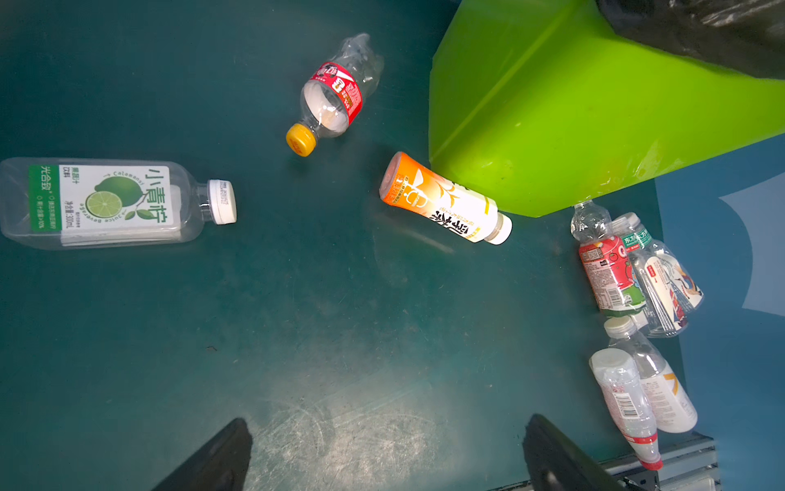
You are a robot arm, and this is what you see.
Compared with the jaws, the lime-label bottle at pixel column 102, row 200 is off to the left.
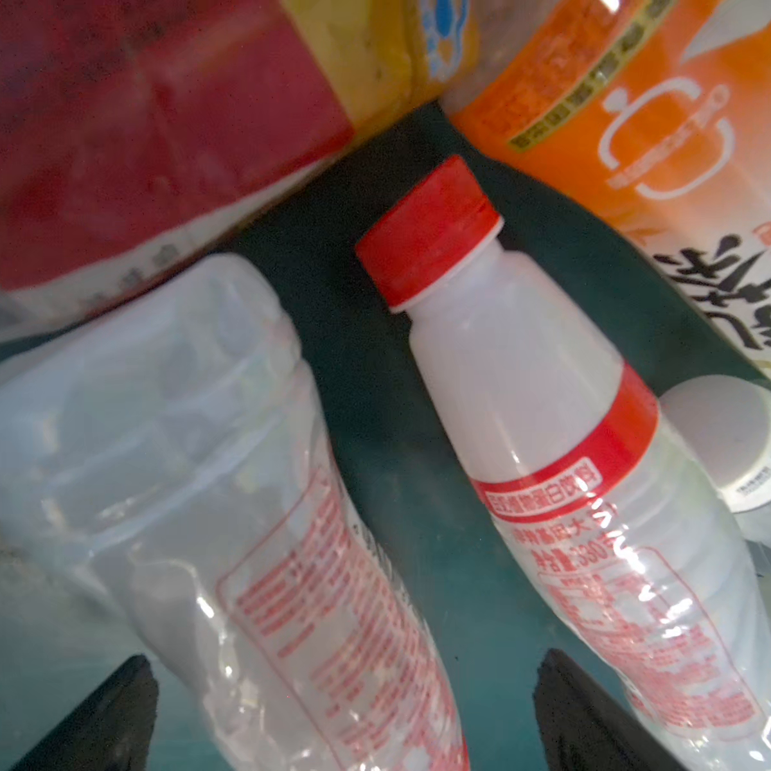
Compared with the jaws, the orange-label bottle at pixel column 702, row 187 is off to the right.
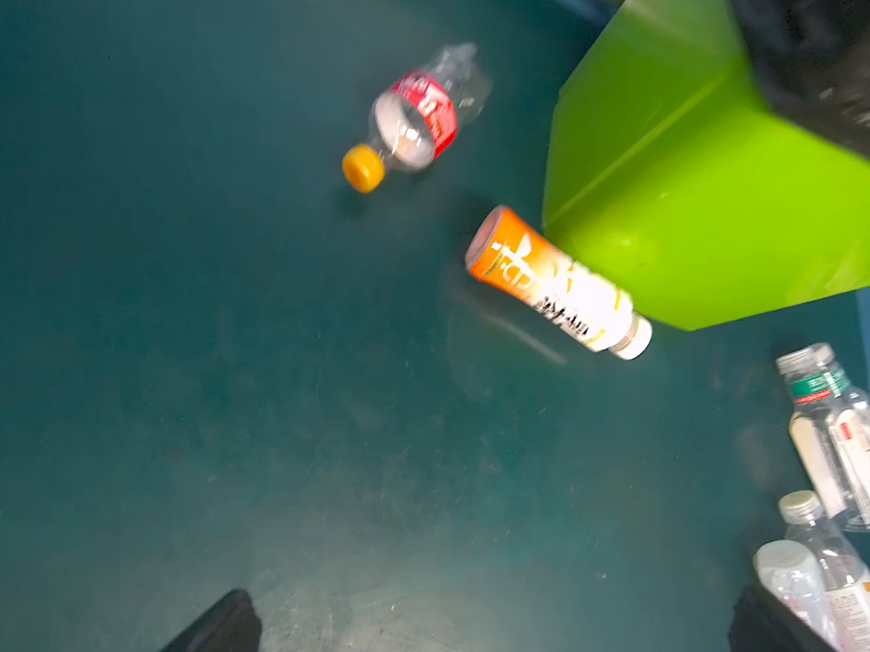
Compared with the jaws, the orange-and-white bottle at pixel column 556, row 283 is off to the right.
